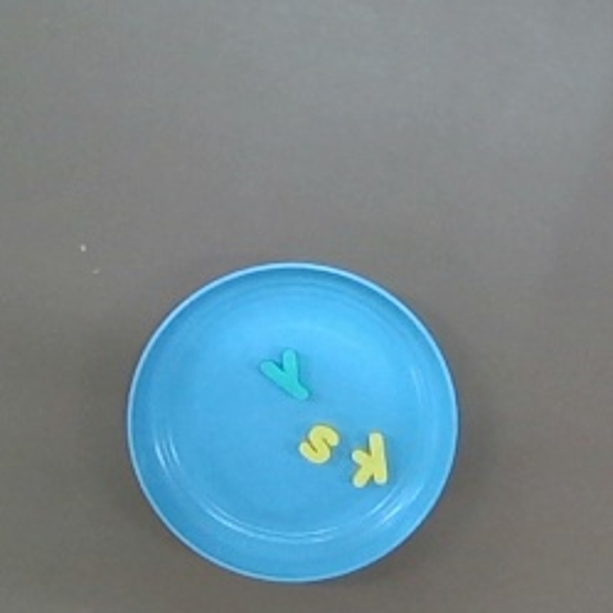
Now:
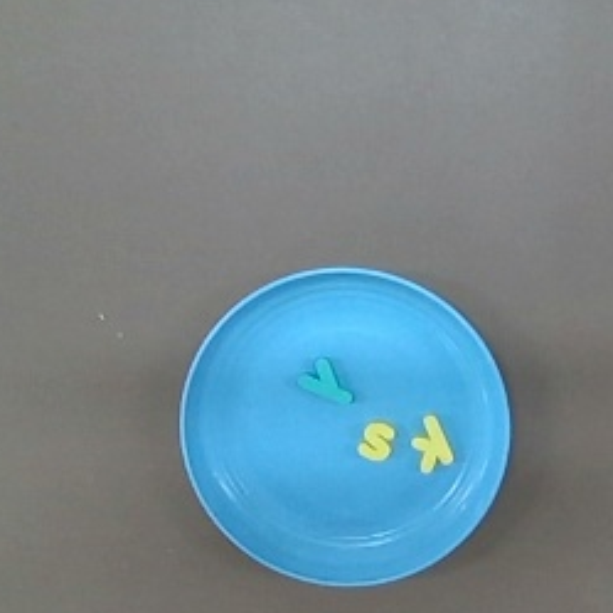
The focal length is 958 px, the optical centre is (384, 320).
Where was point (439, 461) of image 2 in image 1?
[373, 478]
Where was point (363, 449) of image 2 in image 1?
[304, 448]
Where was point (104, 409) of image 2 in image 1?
[58, 341]
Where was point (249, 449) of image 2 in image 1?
[193, 419]
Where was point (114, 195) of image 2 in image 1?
[133, 135]
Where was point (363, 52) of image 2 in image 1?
[415, 74]
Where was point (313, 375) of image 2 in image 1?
[278, 364]
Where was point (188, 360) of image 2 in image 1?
[157, 316]
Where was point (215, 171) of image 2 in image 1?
[240, 141]
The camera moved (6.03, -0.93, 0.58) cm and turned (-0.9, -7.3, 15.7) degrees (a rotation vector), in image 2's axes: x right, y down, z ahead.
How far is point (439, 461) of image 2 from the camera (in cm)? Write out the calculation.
Match in image 1: (373, 478)
Lens distortion: small
With the camera's turn undone = (373, 478) rotated by (0.9, 7.3, -15.7) degrees = (536, 445)
Parallax in x = 536 - 439 = 97 px
Pixels from centre = 536 - 384 = 152 px
Depth = (focal length × move right - pixels from centre × move ahead) / parallax = (958 × 6.03 - 152 × 0.58) / 97 = (5776.74 - 88.16) / 97 = 5688.58 / 97 = 58.6 cm
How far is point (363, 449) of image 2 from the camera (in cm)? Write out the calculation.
Match in image 1: (304, 448)
Lens distortion: small
With the camera's turn undone = (304, 448) rotated by (0.9, 7.3, -15.7) degrees = (460, 433)
Parallax in x = 460 - 363 = 97 px
Pixels from centre = 460 - 384 = 76 px
Depth = (focal length × move right - pixels from centre × move ahead) / parallax = (958 × 6.03 - 76 × 0.58) / 97 = (5776.74 - 44.08) / 97 = 5732.66 / 97 = 59.1 cm
